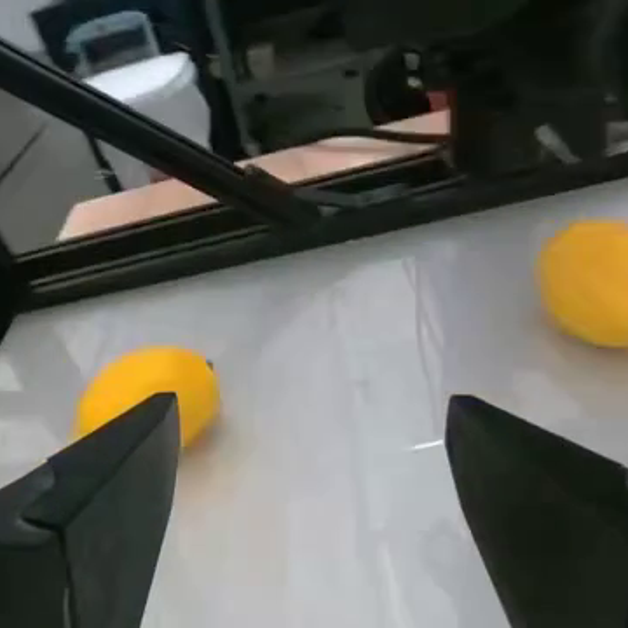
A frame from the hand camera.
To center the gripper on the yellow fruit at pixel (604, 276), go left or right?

right

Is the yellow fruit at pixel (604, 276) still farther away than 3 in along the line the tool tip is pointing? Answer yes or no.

yes

